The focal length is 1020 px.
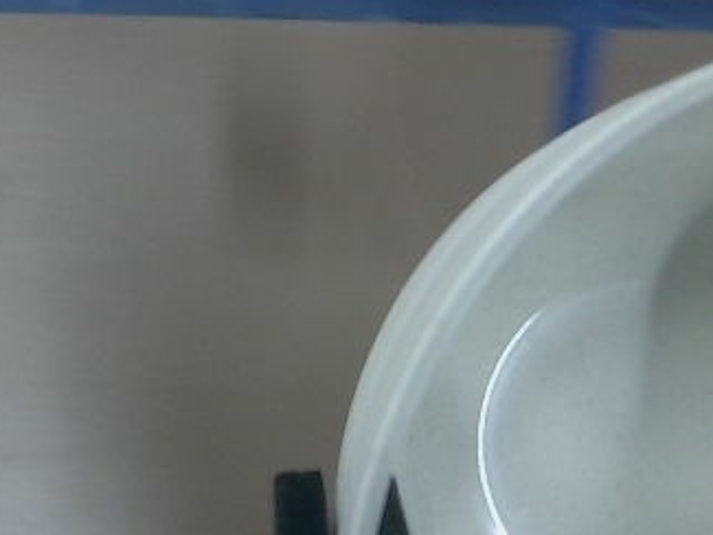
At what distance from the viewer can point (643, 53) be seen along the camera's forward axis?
29.4 cm

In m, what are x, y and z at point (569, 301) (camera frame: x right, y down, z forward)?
(0.041, 0.006, 0.206)

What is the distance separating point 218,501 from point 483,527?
4.57 inches

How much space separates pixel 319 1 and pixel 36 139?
0.283 feet

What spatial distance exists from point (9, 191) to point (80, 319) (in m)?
0.040

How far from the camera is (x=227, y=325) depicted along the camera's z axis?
288 millimetres

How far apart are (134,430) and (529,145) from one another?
0.453 feet

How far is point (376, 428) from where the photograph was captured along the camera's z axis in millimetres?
168

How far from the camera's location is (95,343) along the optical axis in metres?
0.282

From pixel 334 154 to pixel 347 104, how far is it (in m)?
0.015

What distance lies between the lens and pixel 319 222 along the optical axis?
28.7 centimetres

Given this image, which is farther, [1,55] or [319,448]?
[319,448]

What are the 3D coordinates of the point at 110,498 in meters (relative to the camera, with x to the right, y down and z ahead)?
(-0.070, 0.066, 0.291)

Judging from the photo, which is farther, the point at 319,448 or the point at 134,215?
the point at 319,448

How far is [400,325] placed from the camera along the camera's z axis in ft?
0.606

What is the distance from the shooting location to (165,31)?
10.59 inches

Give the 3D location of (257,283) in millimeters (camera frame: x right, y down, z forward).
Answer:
(-28, 5, 287)

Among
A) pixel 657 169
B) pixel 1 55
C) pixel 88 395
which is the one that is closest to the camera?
pixel 657 169

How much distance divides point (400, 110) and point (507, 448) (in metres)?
0.113

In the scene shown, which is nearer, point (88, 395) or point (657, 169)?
point (657, 169)

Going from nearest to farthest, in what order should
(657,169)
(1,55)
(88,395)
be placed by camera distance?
(657,169), (1,55), (88,395)

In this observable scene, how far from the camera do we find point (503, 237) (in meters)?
0.180

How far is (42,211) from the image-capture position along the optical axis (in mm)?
272
